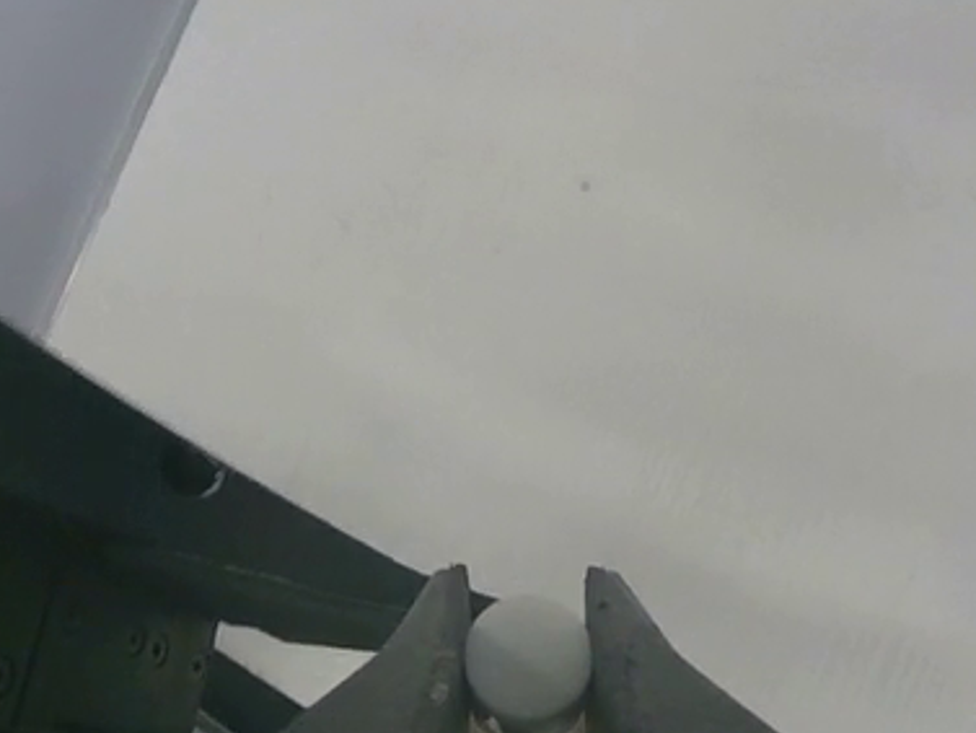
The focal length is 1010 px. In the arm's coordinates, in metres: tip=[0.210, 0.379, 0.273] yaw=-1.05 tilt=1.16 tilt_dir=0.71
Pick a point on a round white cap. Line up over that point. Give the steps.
Round white cap: at (529, 659)
Going straight down, the gripper lands at: (821, 666)
Offset right in the picture ≈ 0.012 m (measured in the arm's xy plane; from this camera angle, the point appears left of the landing spot)
Offset up in the picture ≈ -0.011 m
Picture right, in the arm's axes = (cos(yaw), sin(yaw)) = (cos(-1.05), sin(-1.05)) = (0.498, -0.867)
Picture up, in the arm's axes = (-sin(yaw), cos(yaw)) = (0.867, 0.498)
Move = offset right × picture right + offset up × picture up = 0.012 × (0.498, -0.867) + (-0.011) × (0.867, 0.498) = (-0.004, -0.016) m
Target = tip + move = (0.210, 0.379) + (-0.004, -0.016) = (0.206, 0.363) m
Length of the move = √((-0.004)² + (-0.016)²) = 0.016 m
Lined up before the move (within 0.02 m)? 0.016 < 0.02, so yes
